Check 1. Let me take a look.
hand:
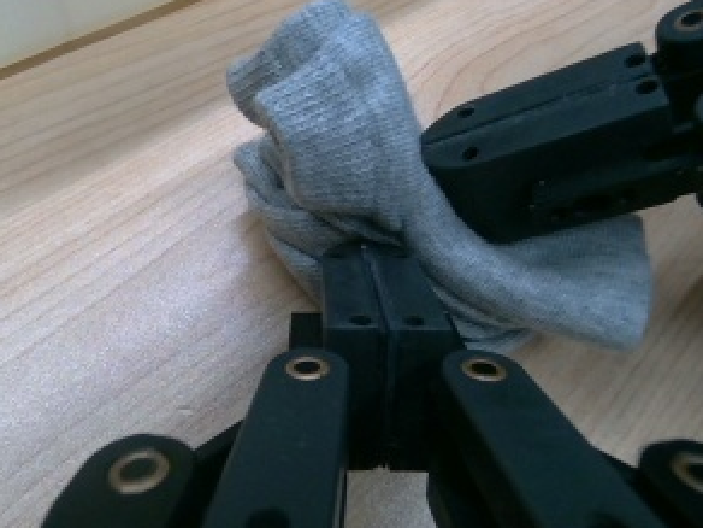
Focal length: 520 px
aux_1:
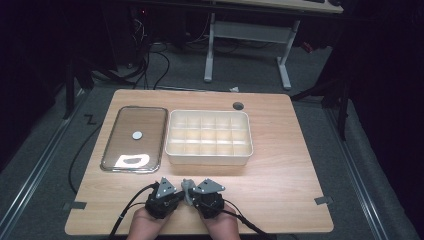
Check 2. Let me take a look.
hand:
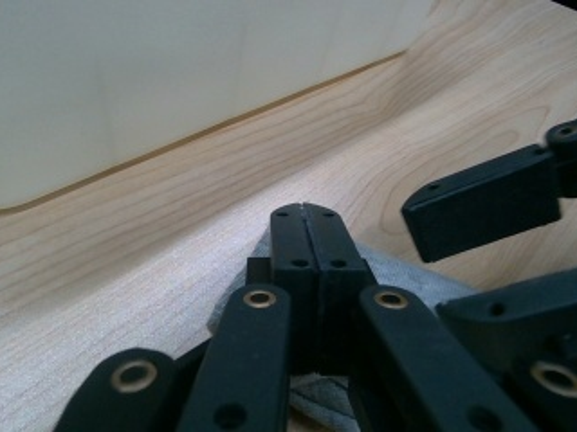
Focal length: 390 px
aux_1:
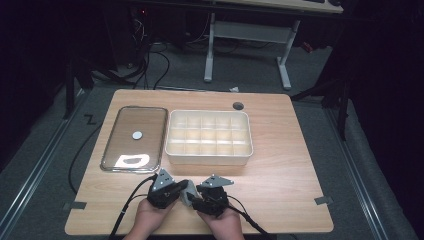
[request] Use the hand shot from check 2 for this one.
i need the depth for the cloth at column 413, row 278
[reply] 12.6 centimetres
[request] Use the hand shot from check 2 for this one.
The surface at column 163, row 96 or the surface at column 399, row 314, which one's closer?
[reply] The surface at column 399, row 314
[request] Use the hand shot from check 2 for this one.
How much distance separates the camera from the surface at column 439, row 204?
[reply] 11.1 centimetres
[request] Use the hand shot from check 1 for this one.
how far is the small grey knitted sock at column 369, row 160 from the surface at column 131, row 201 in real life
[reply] 7.1 centimetres
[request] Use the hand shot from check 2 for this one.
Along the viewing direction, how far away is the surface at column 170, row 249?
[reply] 13.2 centimetres
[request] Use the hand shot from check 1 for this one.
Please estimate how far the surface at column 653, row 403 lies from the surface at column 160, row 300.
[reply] 11.2 centimetres
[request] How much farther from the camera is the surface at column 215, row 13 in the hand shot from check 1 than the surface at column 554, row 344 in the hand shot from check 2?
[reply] 9.2 centimetres
